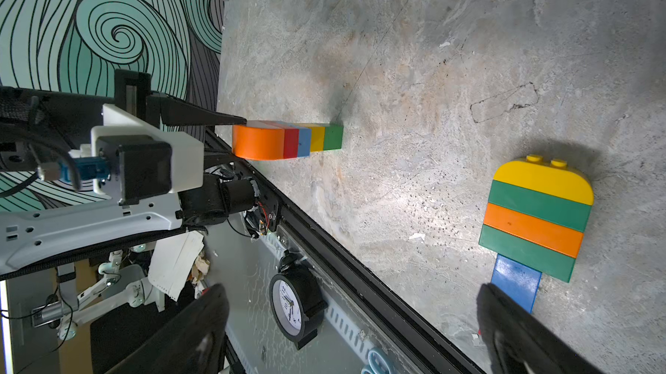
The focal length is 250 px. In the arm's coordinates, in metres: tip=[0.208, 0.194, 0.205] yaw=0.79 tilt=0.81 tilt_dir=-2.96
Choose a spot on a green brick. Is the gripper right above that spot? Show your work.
Green brick: pixel (543, 259)
Where the gripper would land: (485, 207)
Error right in the picture ≈ 0.048 m
Error up in the picture ≈ -0.026 m
Picture right, in the arm's axes = (cos(yaw), sin(yaw)) = (cos(0.79), sin(0.79)) = (0.704, 0.710)
Picture up, in the arm's axes = (-sin(yaw), cos(yaw)) = (-0.710, 0.704)
Move = error right × picture right + error up × picture up = 0.048 × (0.704, 0.710) + (-0.026) × (-0.710, 0.704) = (0.052, 0.016) m
Target = tip + move = (0.208, 0.194) + (0.052, 0.016) = (0.260, 0.210) m
Length of the move = √(0.052² + 0.016²) = 0.054 m
Lined up (within 0.02 m)? 0.054 ≥ 0.02, so no
